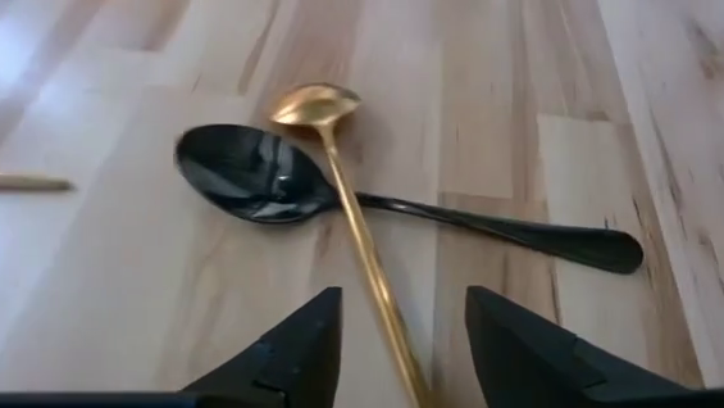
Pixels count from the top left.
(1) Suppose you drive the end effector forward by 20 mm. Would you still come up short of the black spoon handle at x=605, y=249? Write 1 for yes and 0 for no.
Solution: 1
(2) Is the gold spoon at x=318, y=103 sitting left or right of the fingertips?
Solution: From what I can see, left.
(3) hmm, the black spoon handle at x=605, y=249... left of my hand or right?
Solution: Right, no doubt.
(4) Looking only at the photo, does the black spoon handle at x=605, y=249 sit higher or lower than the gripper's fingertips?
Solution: In the photo, the black spoon handle at x=605, y=249 appears higher than the gripper's fingertips.
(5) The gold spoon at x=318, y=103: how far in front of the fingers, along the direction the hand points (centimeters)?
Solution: Around 8.2 cm forward.
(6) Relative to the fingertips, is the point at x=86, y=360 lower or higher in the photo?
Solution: The point at x=86, y=360 is lower in the photo.
